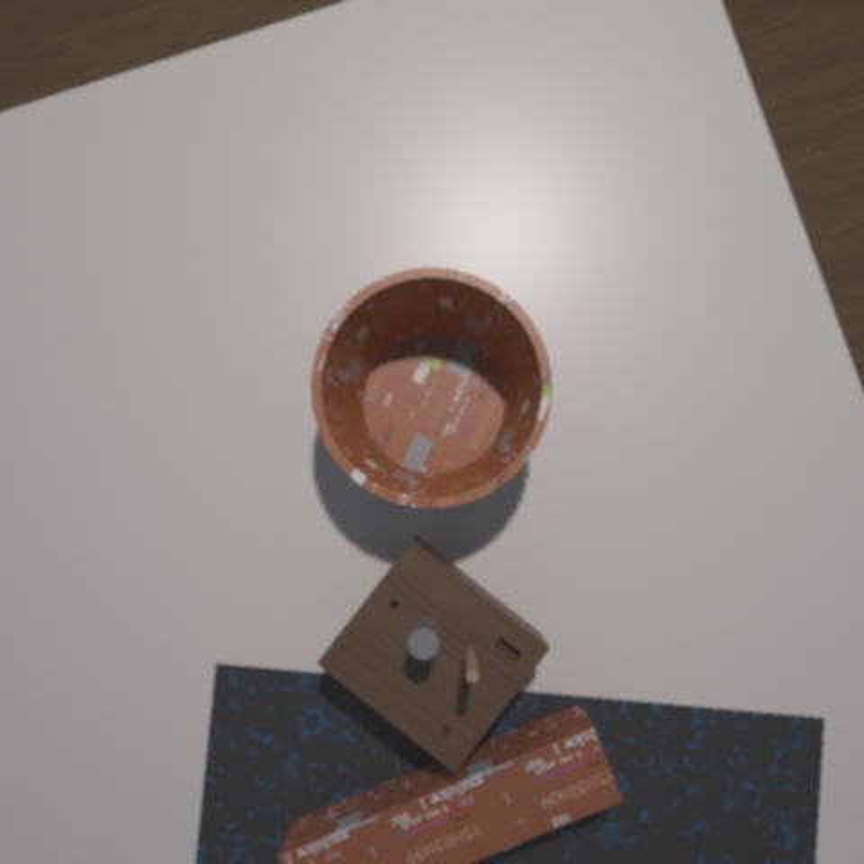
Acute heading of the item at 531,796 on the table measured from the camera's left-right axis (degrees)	22°
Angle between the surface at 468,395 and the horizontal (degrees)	0°
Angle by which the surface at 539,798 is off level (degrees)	0°
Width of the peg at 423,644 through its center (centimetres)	1.4 cm
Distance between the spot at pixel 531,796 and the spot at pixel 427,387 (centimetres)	22.6 cm
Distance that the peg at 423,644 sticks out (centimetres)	4.0 cm
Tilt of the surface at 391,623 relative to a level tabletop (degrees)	0°
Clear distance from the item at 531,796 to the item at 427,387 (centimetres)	13.5 cm
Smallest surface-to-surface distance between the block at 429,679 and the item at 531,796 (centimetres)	0.6 cm
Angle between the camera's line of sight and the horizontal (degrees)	86°
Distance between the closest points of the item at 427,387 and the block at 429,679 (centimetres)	2.2 cm
